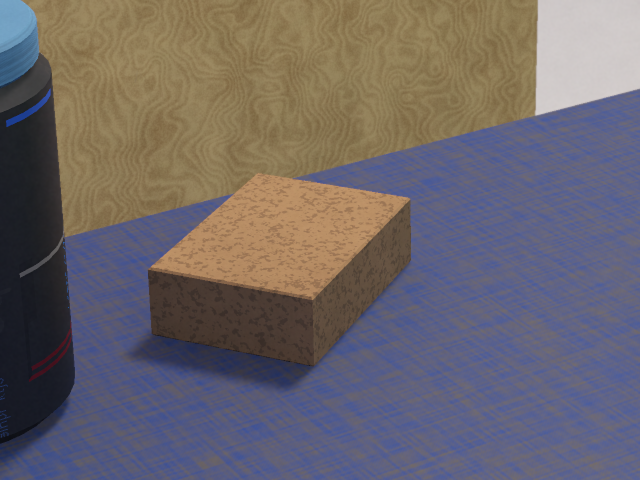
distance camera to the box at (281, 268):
821 mm
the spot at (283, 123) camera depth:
1264 mm
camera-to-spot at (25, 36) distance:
725 mm
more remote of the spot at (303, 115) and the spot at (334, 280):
the spot at (303, 115)
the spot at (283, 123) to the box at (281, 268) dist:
450 mm
